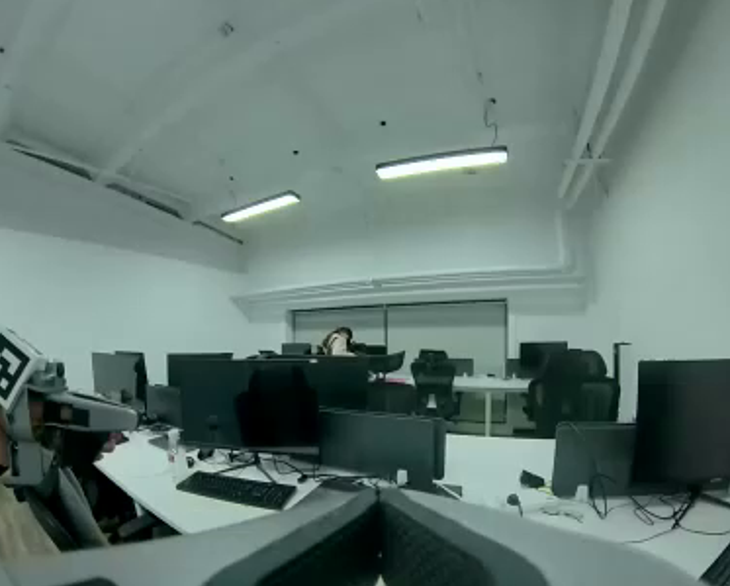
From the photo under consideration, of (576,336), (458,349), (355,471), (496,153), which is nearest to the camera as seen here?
(355,471)

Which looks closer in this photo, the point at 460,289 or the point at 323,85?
the point at 323,85

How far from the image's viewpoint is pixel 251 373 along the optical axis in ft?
3.52

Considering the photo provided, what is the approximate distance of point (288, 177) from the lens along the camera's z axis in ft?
12.45

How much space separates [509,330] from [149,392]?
12.972 ft

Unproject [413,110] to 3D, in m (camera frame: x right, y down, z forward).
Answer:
(0.456, -1.784, 2.720)

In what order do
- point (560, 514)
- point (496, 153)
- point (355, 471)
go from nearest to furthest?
point (560, 514), point (355, 471), point (496, 153)

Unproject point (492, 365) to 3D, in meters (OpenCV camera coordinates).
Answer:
(1.763, 0.965, 3.786)

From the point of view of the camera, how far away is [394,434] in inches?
38.74

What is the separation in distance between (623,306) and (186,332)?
18.448 ft

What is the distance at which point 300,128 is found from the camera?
9.925 feet

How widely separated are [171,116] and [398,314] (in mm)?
3752

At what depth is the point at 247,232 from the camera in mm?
5680

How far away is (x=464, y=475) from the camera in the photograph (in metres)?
0.98

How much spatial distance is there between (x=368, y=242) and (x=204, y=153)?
98.72 inches

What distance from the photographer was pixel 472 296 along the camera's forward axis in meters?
3.96

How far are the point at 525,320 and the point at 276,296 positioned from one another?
3.73m

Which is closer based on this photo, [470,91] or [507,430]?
[470,91]

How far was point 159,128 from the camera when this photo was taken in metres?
2.56

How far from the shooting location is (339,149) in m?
3.38

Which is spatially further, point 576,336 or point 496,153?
point 576,336

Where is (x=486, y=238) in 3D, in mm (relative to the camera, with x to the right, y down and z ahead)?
(1587, -755, 3770)

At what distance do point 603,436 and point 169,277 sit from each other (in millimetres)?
5191
